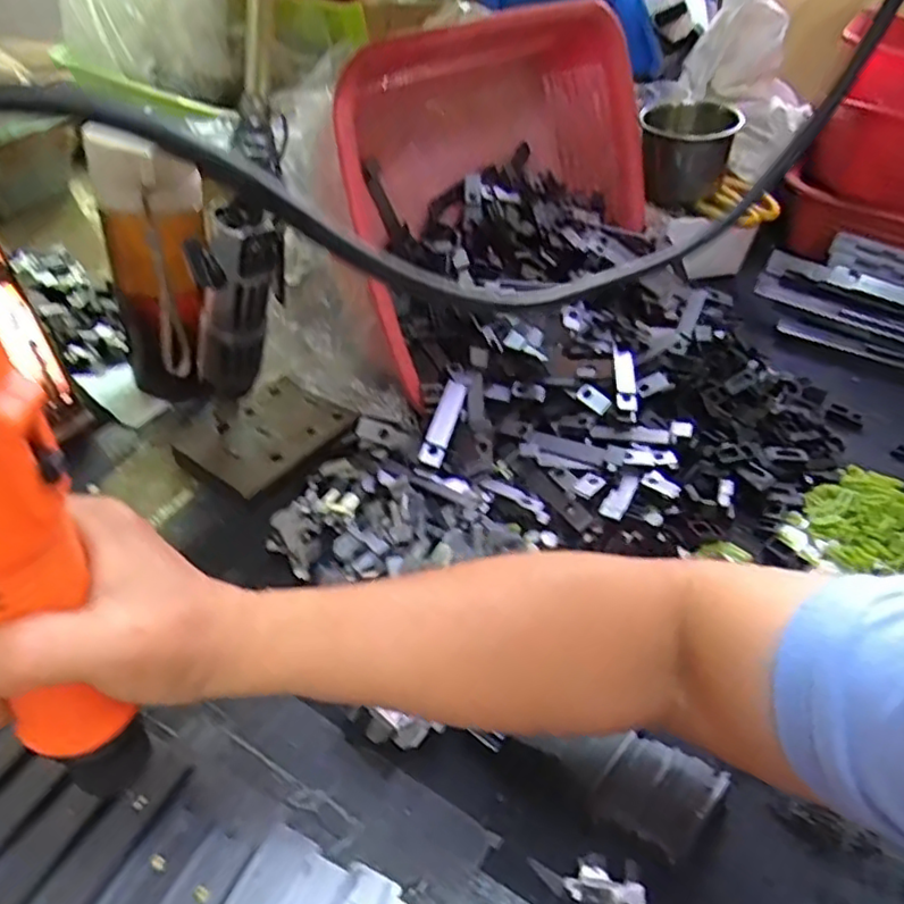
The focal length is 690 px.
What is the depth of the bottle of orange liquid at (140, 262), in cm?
50.4
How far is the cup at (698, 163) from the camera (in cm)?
72.9
